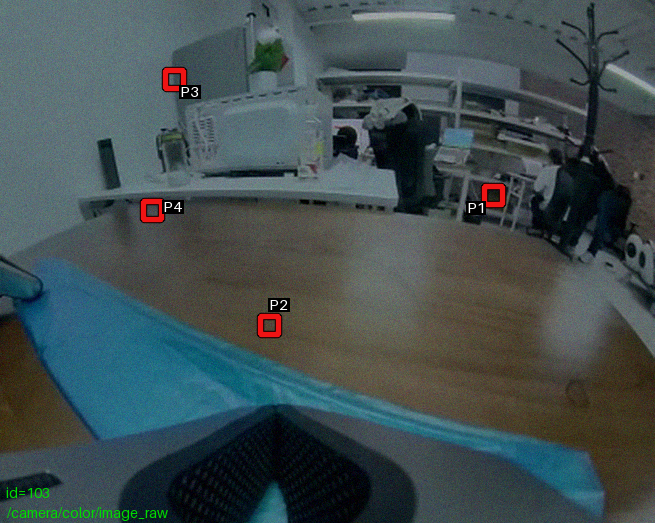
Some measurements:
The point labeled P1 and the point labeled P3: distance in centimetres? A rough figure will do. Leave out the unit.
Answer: 358
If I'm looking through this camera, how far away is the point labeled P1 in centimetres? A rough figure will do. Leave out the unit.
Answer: 299
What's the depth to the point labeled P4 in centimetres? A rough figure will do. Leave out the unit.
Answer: 48
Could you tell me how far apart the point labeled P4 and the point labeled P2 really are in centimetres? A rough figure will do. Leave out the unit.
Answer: 52
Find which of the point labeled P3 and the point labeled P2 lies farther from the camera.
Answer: point labeled P3
